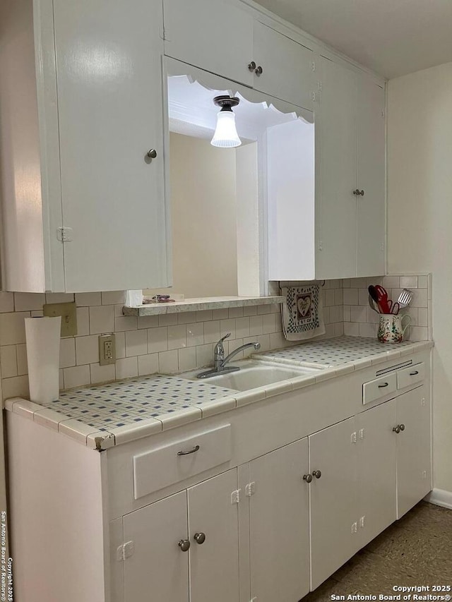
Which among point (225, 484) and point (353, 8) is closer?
point (225, 484)

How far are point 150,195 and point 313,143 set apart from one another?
1070 mm

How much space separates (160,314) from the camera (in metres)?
2.08

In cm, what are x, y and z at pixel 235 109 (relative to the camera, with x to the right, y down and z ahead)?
(4, -87, 228)

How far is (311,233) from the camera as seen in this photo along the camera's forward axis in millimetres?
2504

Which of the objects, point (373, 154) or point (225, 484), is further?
point (373, 154)

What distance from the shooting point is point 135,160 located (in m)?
1.69

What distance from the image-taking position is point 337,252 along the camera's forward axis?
105 inches

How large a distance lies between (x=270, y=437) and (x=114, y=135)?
3.85 feet

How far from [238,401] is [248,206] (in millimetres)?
1283

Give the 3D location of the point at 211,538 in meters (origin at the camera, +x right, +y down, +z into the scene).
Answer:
(-0.05, 0.76, 1.61)

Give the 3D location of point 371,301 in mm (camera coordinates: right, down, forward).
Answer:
(896, 0, 3098)

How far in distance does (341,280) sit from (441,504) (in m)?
1.45

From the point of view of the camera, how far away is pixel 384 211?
3.06 metres

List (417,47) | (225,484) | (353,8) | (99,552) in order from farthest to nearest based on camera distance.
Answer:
(417,47) > (353,8) > (225,484) > (99,552)

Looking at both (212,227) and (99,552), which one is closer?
(99,552)

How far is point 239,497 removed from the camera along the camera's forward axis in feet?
5.60

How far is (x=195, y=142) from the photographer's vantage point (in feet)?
8.84

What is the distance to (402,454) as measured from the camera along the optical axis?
267 cm

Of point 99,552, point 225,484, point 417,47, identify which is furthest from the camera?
point 417,47

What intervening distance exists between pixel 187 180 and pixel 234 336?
2.87ft

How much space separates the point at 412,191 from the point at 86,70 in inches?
81.7

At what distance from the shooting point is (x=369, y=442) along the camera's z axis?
2381 mm
